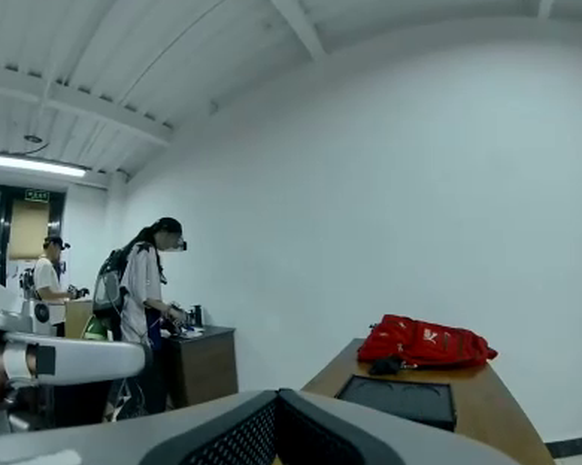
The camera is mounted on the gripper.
I need to know: is the backpack seen at (427, 342) nearer the camera than the box seen at (400, 398) is? no
I need to know: is the spot at pixel (272, 130) nearer the camera than the spot at pixel (354, 373) is? no
I need to know: is the spot at pixel (157, 122) nearer the camera than the spot at pixel (245, 355) is? no
I need to know: is the spot at pixel (236, 358) nearer the camera than the spot at pixel (403, 342) is? no
What distance is the spot at pixel (161, 103) from the camera at (metres)? Just the number. 2.01
